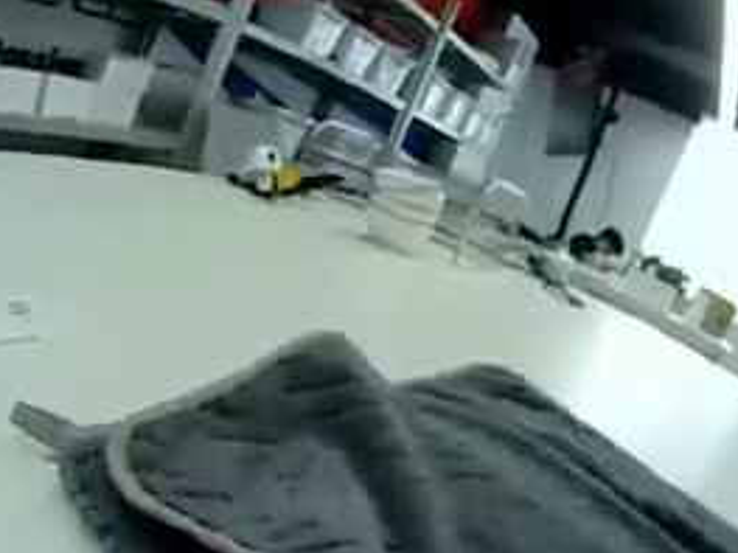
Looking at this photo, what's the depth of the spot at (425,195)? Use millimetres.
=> Roughly 986 mm
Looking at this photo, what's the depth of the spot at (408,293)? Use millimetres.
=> Roughly 714 mm
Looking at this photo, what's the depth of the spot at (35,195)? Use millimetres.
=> Roughly 589 mm
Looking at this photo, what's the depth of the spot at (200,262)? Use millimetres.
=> Roughly 528 mm
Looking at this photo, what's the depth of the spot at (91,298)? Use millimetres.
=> Roughly 364 mm
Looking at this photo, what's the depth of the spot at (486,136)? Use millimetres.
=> Roughly 5198 mm
